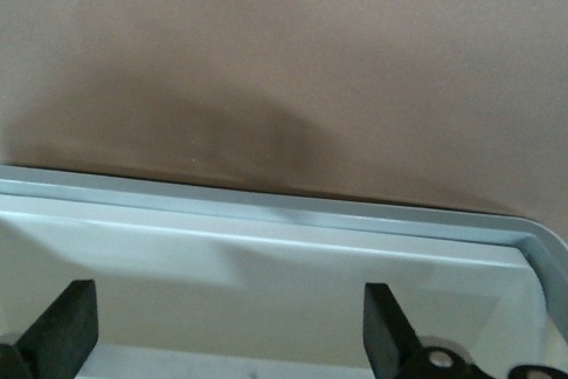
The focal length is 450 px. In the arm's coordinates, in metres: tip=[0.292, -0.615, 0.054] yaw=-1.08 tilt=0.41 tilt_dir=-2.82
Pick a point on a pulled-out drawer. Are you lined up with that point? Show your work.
Pulled-out drawer: at (256, 208)
Going straight down, the gripper lands at: (240, 250)
Gap right in the image: about 0.006 m
Gap up in the image: about 0.011 m
Image right, in the arm's axes = (cos(yaw), sin(yaw)) = (cos(-1.08), sin(-1.08)) = (0.471, -0.882)
Image up, in the arm's axes = (-sin(yaw), cos(yaw)) = (0.882, 0.471)
Move = gap right * image right + gap up * image up = 0.006 * (0.471, -0.882) + 0.011 * (0.882, 0.471) = (0.013, 0.000) m
New position = tip + move = (0.292, -0.615) + (0.013, 0.000) = (0.305, -0.615) m
Distance to move = sqrt(0.013^2 + 0.000^2) = 0.013 m
Lined up (within 0.02 m)? 0.013 < 0.02, so yes
